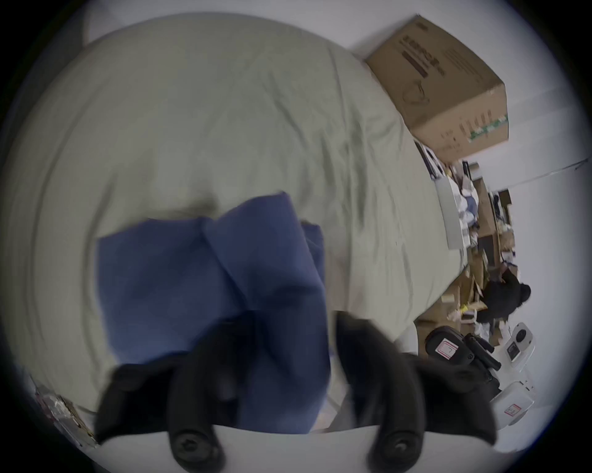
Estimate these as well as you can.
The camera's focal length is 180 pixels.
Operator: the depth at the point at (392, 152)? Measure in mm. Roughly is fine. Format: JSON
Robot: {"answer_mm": 364}
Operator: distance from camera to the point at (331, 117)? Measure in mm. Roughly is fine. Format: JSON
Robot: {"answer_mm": 277}
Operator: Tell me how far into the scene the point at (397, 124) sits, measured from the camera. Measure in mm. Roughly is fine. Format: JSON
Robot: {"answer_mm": 443}
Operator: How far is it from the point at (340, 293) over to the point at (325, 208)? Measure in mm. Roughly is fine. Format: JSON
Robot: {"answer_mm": 115}
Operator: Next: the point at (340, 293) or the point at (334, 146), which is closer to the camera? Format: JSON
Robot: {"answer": "point at (340, 293)"}
